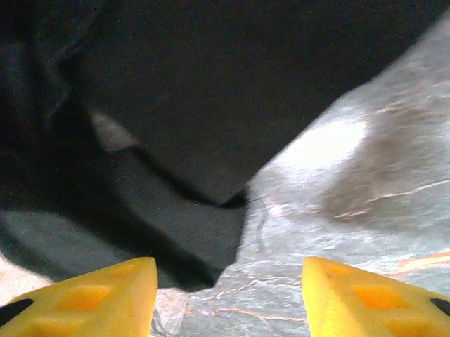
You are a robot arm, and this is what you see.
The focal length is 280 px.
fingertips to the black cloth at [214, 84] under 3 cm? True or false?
False.

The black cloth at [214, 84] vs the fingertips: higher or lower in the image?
Higher.

